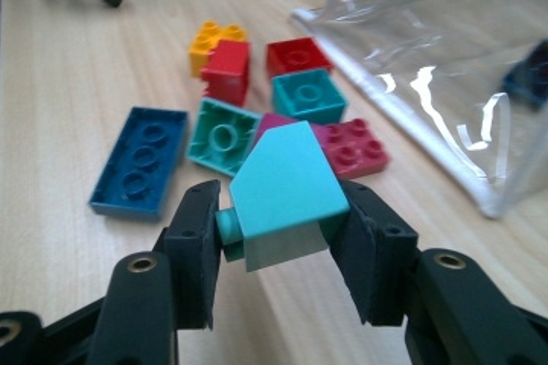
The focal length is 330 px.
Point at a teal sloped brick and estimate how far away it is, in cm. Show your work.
Location: (285, 189)
Edge pixels: (259, 141), (295, 257)
Apparent size = √((295 − 259)² + (257 − 141)²) = 121 px
True size ≈ 3.5 cm
Distance from the camera = focal length × true size ÷ apparent size = 330 × 3.5 ÷ 121 = 9.5 cm
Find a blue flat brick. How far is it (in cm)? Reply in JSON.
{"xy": [139, 160], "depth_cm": 17.0}
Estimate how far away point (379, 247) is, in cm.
7.2
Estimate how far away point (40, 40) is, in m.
0.239
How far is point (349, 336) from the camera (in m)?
0.131
